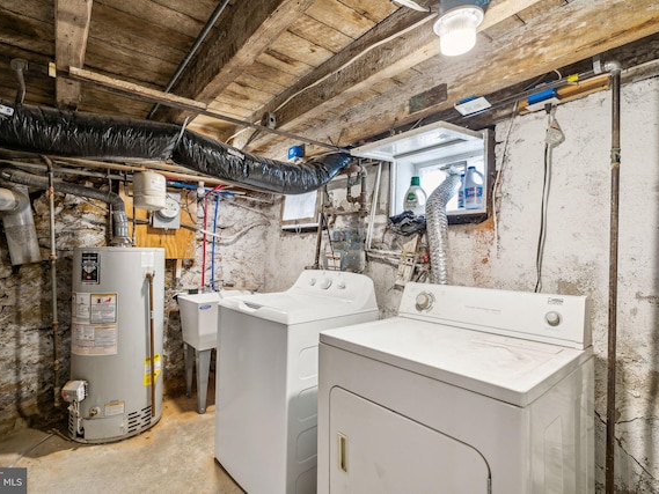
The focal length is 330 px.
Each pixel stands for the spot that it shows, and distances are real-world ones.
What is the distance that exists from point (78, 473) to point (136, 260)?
48.8 inches

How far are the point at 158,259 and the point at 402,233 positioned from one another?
5.61 ft

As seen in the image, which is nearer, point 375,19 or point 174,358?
point 375,19

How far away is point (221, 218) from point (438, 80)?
2.24 metres

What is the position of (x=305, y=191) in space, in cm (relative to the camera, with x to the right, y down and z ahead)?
(-16, -37, 217)

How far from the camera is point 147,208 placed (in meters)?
2.09

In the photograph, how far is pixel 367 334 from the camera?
1.22 metres

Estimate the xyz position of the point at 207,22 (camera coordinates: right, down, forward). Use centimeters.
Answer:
(-47, -86, 125)

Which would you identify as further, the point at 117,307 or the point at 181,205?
the point at 181,205

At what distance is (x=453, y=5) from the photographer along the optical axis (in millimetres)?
976

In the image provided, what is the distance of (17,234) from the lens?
209 cm

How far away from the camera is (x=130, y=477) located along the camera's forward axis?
1.78 meters

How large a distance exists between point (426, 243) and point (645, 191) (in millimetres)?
879

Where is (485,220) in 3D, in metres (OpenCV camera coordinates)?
(0.76, -0.13, 1.64)

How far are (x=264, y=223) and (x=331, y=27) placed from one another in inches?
89.4

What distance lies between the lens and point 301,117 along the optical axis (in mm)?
1811

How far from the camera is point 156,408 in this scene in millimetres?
2298

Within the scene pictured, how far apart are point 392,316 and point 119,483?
1752mm

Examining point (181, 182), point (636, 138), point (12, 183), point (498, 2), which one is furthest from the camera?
point (181, 182)

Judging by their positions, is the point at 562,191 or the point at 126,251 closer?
the point at 562,191

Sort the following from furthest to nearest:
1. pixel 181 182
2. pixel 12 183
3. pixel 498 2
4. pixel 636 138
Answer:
1. pixel 181 182
2. pixel 12 183
3. pixel 636 138
4. pixel 498 2

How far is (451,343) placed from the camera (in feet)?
3.83

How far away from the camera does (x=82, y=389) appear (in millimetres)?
2022
